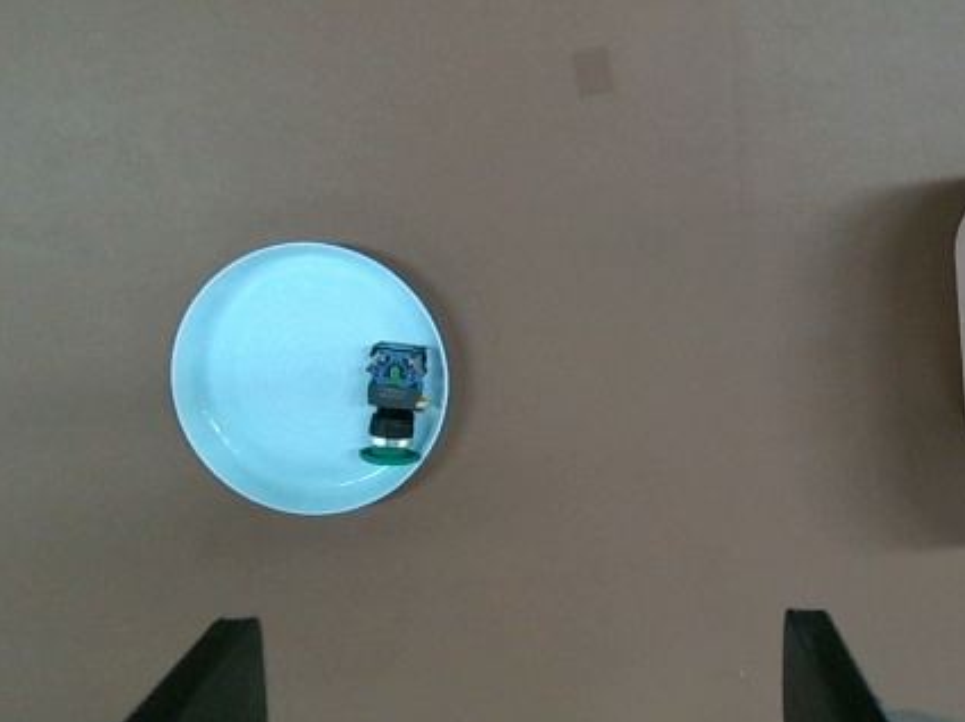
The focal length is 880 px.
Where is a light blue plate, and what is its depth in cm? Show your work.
Location: (282, 330)
Edges: (171, 379), (446, 379)
Size in pixels = 446 - 171 = 275 px
Real size ≈ 18.4 cm
Depth = focal length * real size / size in pixels = 880 * 18.4 / 275 = 58.9 cm
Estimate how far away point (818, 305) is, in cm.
59.6
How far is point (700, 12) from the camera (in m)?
0.576
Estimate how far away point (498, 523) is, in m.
0.612
